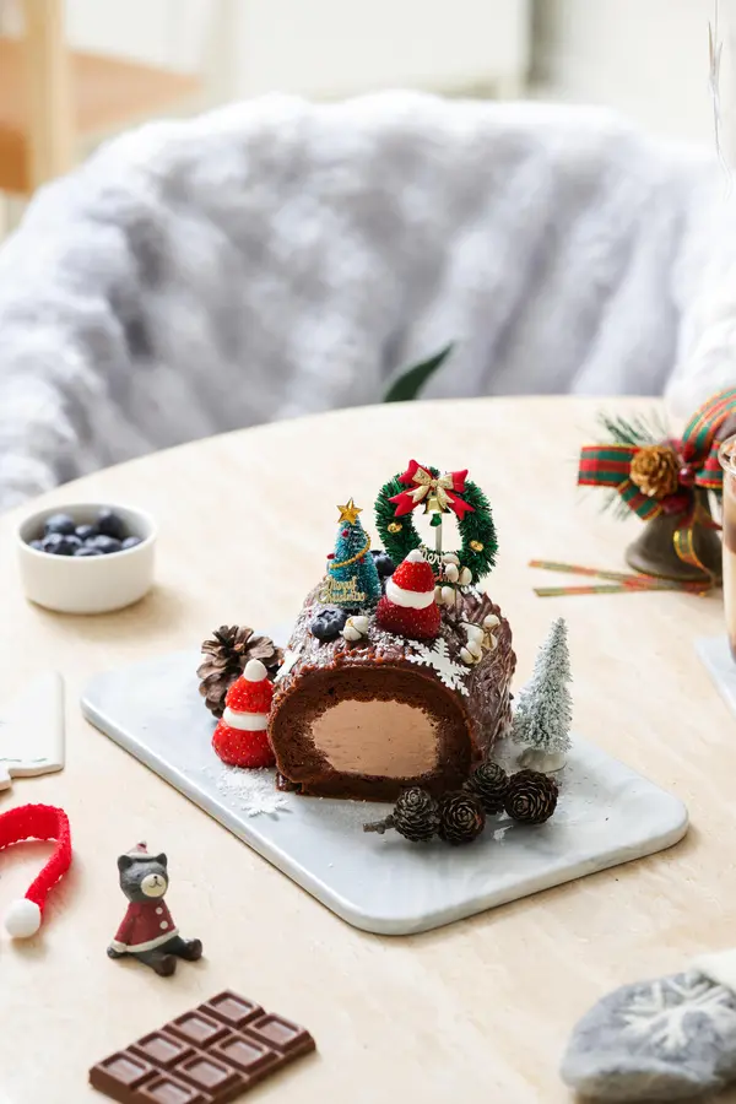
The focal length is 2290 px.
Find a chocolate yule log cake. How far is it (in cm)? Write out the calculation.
Pixel: (377, 656)
Endpoints: (279, 784), (490, 507)
Apparent size = √((490 - 279)² + (784 - 507)²) = 348 px
Real size ≈ 15.7 cm
Distance = focal length · real size / apparent size = 2290 · 15.7 / 348 = 103.3 cm
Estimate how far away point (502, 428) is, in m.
1.546
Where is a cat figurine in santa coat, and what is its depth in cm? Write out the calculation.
Pixel: (150, 915)
Endpoints: (134, 848), (163, 977)
Apparent size = √((163 - 134)² + (977 - 848)²) = 132 px
Real size ≈ 5.4 cm
Distance = focal length · real size / apparent size = 2290 · 5.4 / 132 = 93.7 cm
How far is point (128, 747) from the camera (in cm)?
108.9
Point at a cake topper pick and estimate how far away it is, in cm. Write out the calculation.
Pixel: (351, 564)
Endpoints: (351, 498), (351, 609)
Apparent size = 609 - 498 = 111 px
Real size ≈ 5.0 cm
Distance = focal length · real size / apparent size = 2290 · 5.0 / 111 = 103.2 cm
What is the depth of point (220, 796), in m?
1.038
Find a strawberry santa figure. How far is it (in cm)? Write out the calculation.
Pixel: (247, 720)
Endpoints: (239, 766), (254, 660)
Apparent size = √((254 - 239)² + (766 - 660)²) = 107 px
Real size ≈ 4.9 cm
Distance = focal length · real size / apparent size = 2290 · 4.9 / 107 = 104.9 cm
